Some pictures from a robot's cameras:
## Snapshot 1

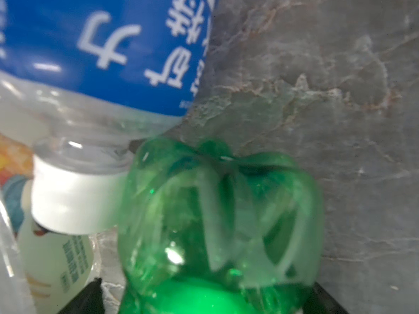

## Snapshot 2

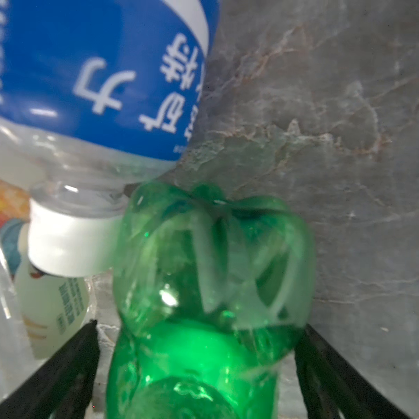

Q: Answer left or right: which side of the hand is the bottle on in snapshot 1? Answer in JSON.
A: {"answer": "left"}
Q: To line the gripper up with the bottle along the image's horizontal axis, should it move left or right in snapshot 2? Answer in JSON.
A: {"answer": "left"}
